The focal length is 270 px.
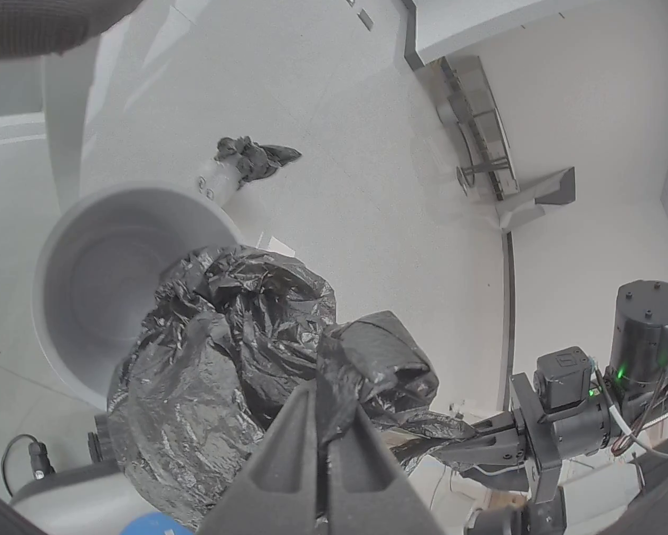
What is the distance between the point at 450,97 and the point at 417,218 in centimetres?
129.6

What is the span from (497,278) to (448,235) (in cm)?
184.4

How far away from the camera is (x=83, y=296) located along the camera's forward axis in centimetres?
31.4

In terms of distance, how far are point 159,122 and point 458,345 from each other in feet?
6.079

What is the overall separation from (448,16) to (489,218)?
2.247 metres

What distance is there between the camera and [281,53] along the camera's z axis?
0.686 meters

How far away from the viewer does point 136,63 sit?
14.85 inches

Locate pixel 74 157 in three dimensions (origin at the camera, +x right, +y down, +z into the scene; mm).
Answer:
(-429, -175, 313)

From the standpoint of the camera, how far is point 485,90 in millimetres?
2205

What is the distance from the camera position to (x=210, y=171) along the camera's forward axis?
0.464 metres

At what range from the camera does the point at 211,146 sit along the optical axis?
0.517 m

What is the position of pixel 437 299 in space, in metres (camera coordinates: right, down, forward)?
(0.544, 0.174, 1.406)

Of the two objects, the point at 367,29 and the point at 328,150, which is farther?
the point at 367,29

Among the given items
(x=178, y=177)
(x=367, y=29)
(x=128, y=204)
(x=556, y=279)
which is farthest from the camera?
(x=556, y=279)

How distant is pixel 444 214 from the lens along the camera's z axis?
1621mm

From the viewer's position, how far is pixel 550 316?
305.4cm

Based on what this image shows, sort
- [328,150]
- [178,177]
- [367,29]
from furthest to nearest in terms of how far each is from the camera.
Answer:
[367,29]
[328,150]
[178,177]

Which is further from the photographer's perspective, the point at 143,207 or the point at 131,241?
the point at 131,241

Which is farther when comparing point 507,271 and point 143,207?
point 507,271

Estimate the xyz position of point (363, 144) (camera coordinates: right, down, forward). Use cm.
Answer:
(11.7, -46.8, 98.4)

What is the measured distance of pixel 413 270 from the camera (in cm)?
120.4

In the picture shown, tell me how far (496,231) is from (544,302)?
46.29 inches

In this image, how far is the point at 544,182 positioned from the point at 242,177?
405.2 cm
